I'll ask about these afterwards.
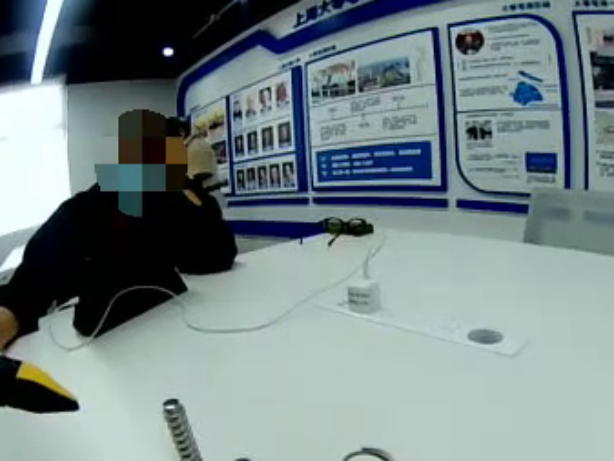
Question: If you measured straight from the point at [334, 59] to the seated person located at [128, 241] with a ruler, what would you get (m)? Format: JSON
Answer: {"estimate_m": 2.56}

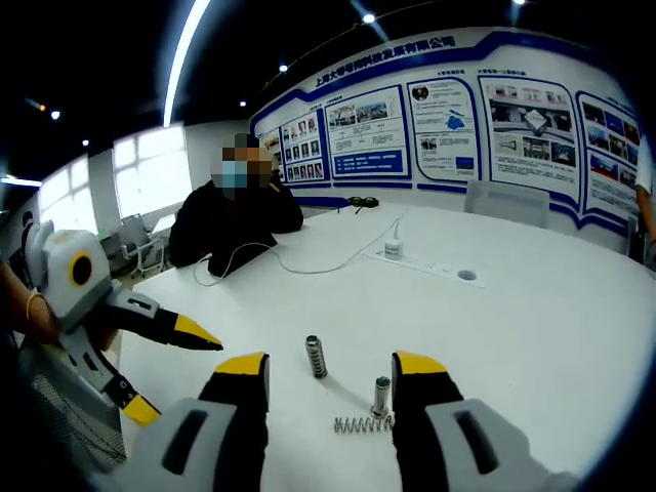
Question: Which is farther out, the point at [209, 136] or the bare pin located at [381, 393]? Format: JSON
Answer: {"estimate": "point at [209, 136]"}

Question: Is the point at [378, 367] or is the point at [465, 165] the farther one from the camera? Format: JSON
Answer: {"estimate": "point at [465, 165]"}

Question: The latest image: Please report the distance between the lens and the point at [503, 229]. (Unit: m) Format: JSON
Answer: {"estimate_m": 0.59}

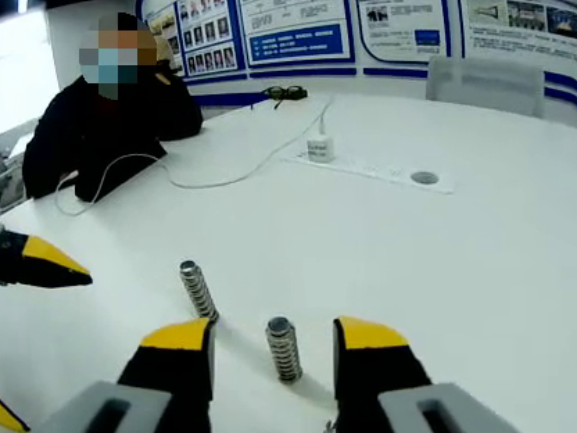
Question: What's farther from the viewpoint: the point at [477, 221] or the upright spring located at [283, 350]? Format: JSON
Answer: {"estimate": "point at [477, 221]"}

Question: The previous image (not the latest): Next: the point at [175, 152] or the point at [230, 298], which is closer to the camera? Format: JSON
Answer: {"estimate": "point at [230, 298]"}

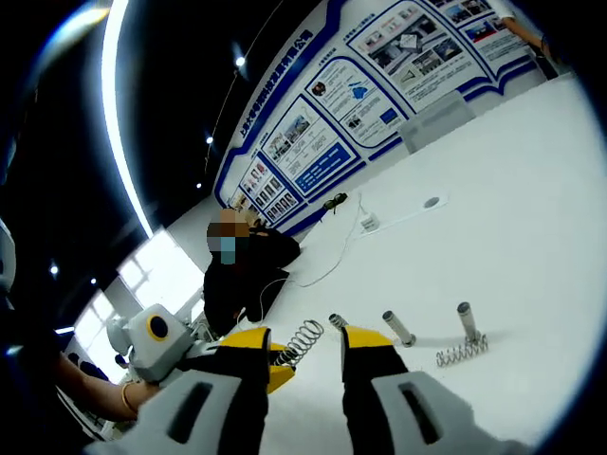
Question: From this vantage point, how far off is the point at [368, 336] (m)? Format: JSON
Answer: {"estimate_m": 0.09}

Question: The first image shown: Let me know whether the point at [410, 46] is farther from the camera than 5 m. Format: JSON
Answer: {"estimate": false}

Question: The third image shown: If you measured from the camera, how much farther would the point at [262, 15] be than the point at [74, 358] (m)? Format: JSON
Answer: {"estimate_m": 2.07}

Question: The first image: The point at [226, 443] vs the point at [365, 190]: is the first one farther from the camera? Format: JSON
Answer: {"estimate": false}

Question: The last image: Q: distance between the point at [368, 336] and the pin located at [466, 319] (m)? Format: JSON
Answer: {"estimate_m": 0.10}

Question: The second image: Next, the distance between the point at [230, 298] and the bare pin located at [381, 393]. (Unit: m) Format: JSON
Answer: {"estimate_m": 0.34}

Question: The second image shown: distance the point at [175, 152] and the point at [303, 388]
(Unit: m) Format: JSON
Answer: {"estimate_m": 4.89}

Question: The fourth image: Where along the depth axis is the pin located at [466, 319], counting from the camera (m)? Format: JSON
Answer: {"estimate_m": 0.11}

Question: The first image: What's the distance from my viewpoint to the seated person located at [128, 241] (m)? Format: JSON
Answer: {"estimate_m": 0.62}

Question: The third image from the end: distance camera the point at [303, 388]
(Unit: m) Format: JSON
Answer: {"estimate_m": 0.20}

